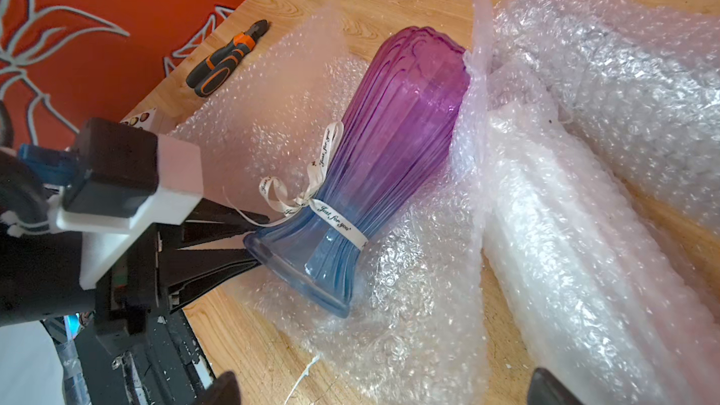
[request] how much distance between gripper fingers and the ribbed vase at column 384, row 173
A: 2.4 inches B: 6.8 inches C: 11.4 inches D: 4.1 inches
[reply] B
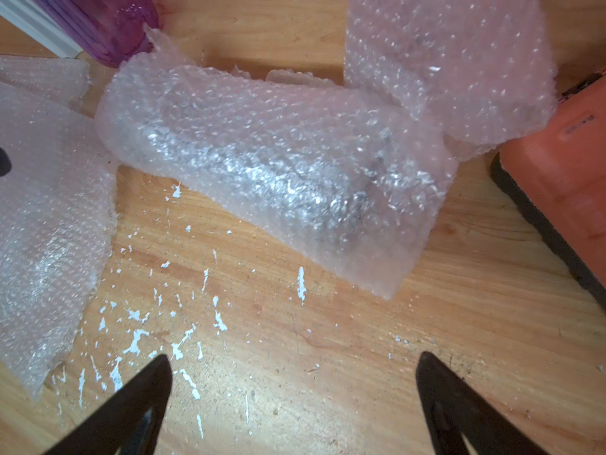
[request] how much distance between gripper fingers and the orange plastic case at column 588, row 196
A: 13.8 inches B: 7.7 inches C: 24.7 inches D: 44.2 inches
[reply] B
